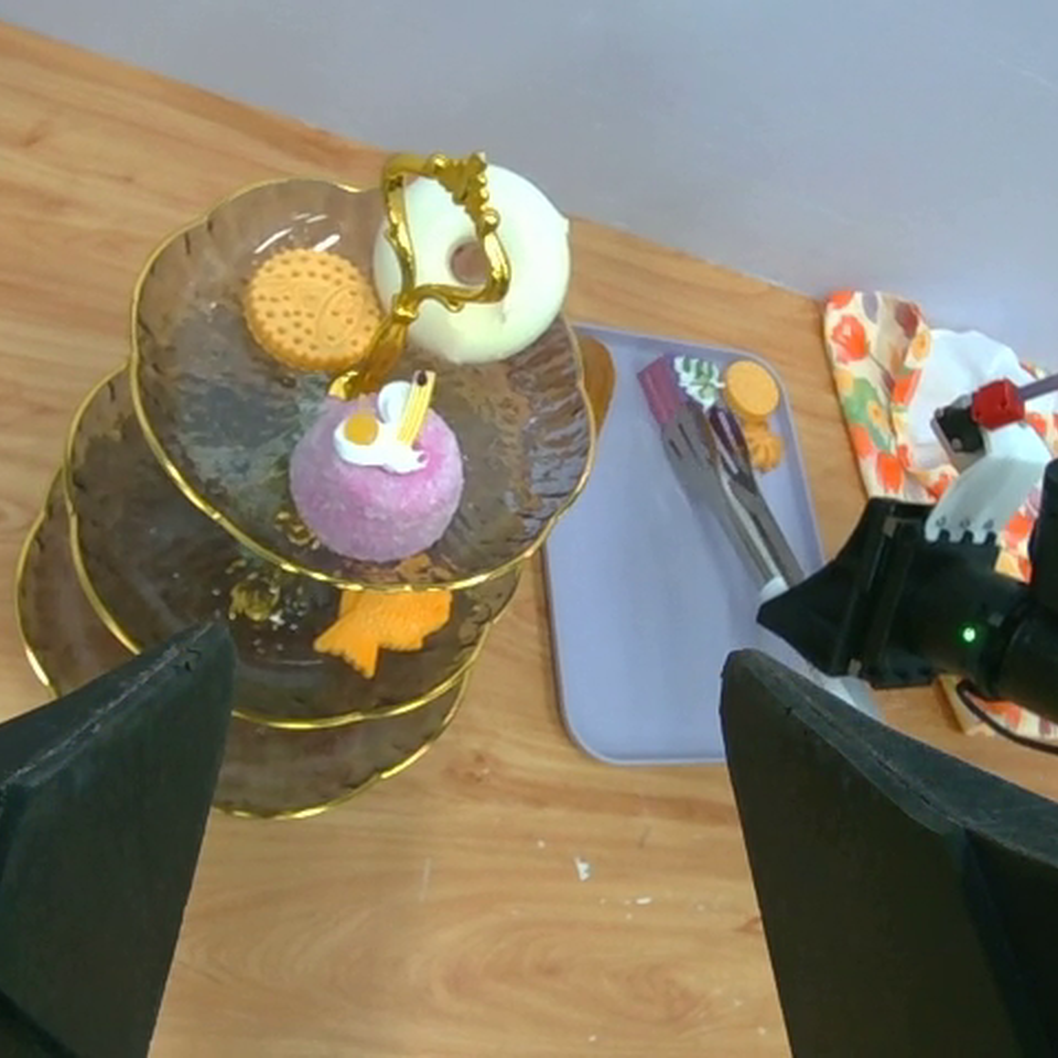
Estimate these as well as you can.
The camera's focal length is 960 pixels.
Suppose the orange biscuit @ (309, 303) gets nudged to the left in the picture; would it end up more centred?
no
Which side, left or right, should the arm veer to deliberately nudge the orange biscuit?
left
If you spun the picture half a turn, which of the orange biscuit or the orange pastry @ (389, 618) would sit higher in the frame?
the orange pastry
